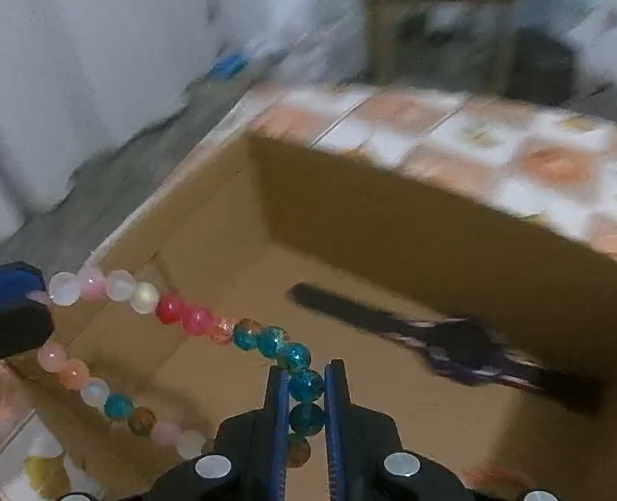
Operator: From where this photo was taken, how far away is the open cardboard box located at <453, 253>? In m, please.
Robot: 0.260m
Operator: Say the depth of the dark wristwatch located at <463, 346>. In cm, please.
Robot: 28.0cm
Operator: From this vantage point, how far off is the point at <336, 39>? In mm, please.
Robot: 1379mm
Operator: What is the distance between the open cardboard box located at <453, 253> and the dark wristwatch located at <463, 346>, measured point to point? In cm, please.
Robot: 6.6cm
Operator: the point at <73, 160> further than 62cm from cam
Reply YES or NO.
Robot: YES
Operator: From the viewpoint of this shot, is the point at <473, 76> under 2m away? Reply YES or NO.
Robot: YES
